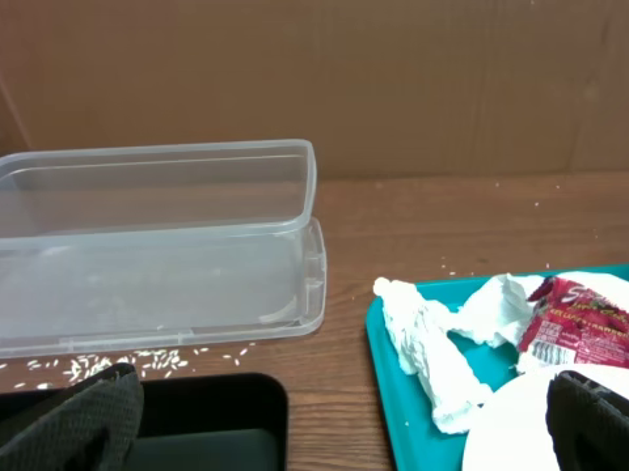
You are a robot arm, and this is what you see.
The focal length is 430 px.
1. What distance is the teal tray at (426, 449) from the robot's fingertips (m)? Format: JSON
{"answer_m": 0.192}
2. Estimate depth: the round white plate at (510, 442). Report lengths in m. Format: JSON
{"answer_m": 0.246}
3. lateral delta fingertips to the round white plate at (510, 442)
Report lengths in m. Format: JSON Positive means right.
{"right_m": 0.096}
